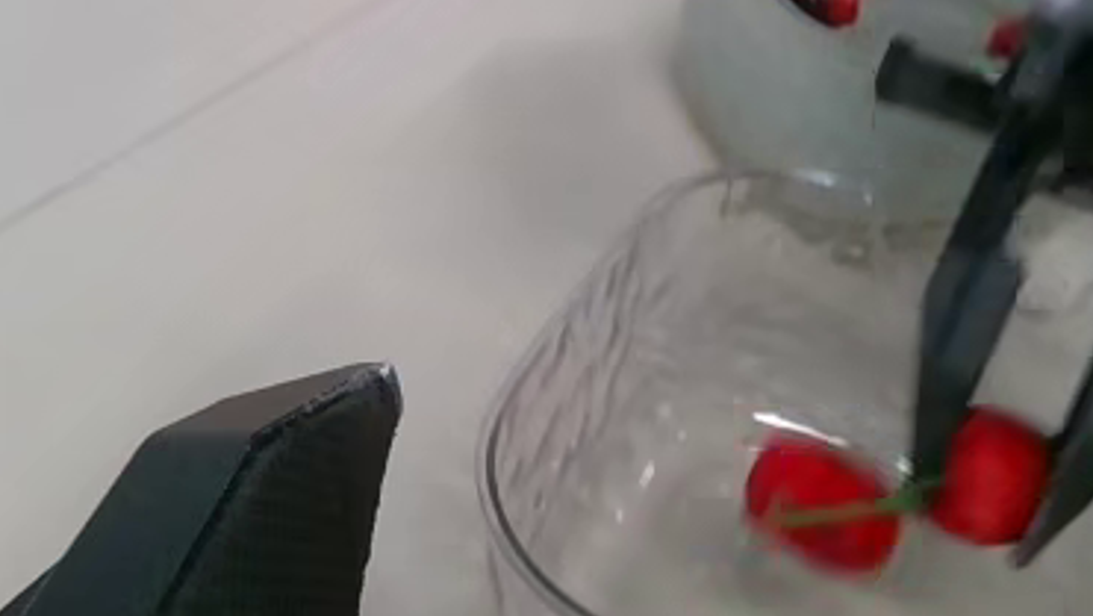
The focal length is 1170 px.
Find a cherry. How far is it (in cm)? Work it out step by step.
Location: (991, 493)
Opposite edges: (971, 539), (1015, 421)
Size in the image = √((1015 - 971)² + (539 - 421)²) = 126 px
Actual size ≈ 2.6 cm
Distance = focal length · actual size / size in the image = 1170 · 2.6 / 126 = 24.1 cm
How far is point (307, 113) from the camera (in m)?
0.40
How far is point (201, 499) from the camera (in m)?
0.07
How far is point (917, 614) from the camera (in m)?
0.28
